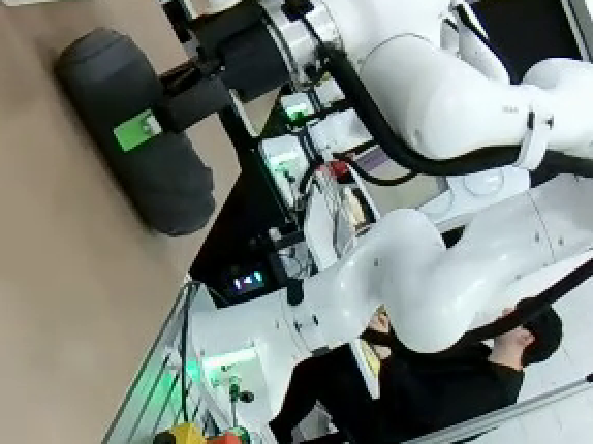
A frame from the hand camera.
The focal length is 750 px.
The depth of the grey towel located at (x=106, y=83) is 63.1 centimetres.
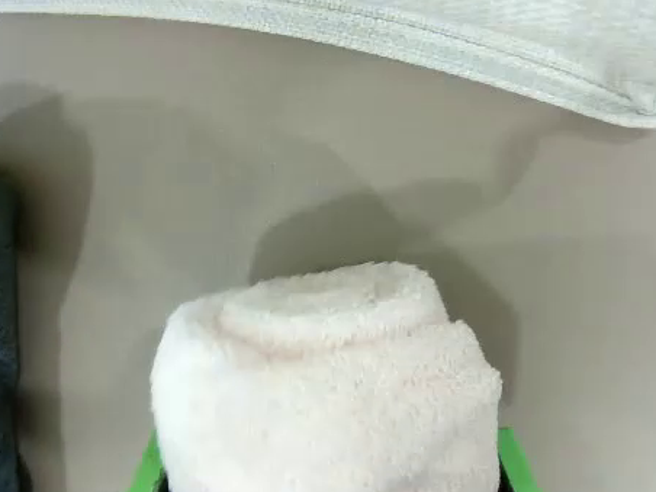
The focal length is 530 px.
The depth of the pink towel located at (x=330, y=411) is 9.1 centimetres.
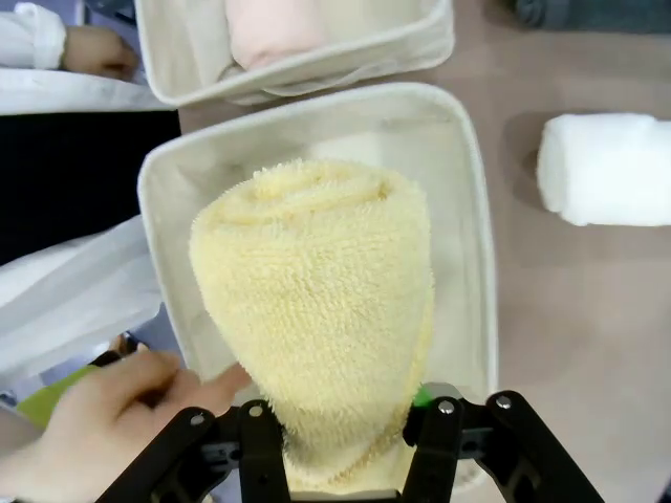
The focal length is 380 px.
The depth of the surface at (x=387, y=372) is 10.0 centimetres.
